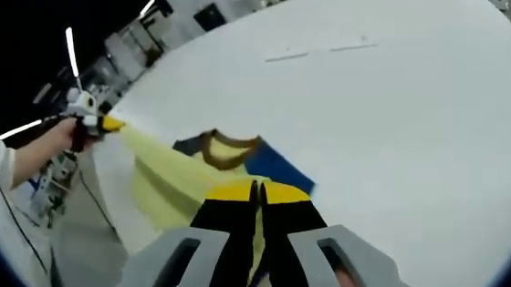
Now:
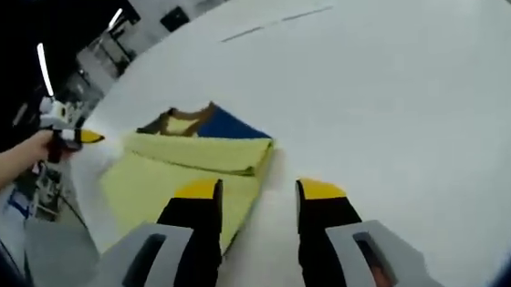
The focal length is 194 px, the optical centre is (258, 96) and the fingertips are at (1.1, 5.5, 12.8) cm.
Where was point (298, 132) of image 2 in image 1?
[339, 182]
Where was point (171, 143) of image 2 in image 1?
[216, 170]
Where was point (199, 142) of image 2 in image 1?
[245, 174]
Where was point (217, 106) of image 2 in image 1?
[265, 141]
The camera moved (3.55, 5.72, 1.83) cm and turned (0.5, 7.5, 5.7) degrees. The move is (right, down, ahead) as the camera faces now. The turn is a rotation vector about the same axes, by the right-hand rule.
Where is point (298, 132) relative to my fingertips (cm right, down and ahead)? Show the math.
Same point in image 1: (339, 182)
Lens distortion: too large to triangulate
Depth by eye ≈ 18.2 cm
Right of the camera ≈ 3.9 cm
Down from the camera ≈ 3.5 cm
Offset = (right, down, depth) − fingertips = (3.9, 3.5, 18.2) − (1.1, 5.5, 12.8) = (2.8, -2.0, 5.4) cm
Between the fingers? no
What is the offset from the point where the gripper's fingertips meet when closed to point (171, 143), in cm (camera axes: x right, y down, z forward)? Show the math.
Same point in image 1: (216, 170)
Lens distortion: small
Corrected for the turn = (216, 170) rotated by (-0.5, -7.5, -5.7) degrees = (196, 180)
Disparity in y = 180 − 143 = 37 px
Pixels from centre = 180 − 96 = 84 px
Depth = (focal length × move down − pixels from centre × move ahead) / disparity = (194 × 5.72 − 84 × 1.83) / 37 = (1109.68 − 153.72) / 37 = 955.96 / 37 = 25.8 cm
Right of the camera ≈ -12.8 cm
Down from the camera ≈ 6.9 cm
Offset = (right, down, depth) − fingertips = (-12.8, 6.9, 25.8) − (1.1, 5.5, 12.8) = (-13.9, 1.4, 13.0) cm
Between the fingers? no
